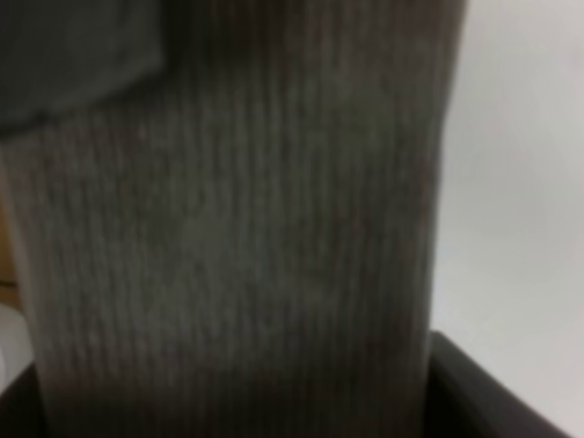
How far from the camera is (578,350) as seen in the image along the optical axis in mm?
349

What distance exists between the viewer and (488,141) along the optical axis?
39.0cm

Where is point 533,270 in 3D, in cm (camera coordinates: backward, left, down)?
(-36.3, -12.3, 2.6)

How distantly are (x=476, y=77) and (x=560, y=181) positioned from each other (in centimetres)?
7.5

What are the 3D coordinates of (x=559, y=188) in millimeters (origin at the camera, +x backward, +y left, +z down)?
(-378, -141, -16)

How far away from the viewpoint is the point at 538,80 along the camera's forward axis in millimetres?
400

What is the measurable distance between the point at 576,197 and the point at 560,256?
1.36 inches

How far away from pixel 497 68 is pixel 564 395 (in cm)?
18.0

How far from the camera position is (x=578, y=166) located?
38.1cm

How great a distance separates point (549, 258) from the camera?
1.195 ft

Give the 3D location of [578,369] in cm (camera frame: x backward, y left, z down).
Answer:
(-34.7, -13.9, 7.3)

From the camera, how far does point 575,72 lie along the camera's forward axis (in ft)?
1.310

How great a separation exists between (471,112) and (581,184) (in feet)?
0.228

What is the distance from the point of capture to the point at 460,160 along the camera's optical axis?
389mm

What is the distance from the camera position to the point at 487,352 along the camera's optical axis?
353 millimetres

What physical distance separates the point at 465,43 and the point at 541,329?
168 mm

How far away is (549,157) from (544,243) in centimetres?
5.0

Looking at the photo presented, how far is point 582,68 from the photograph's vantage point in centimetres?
40.0
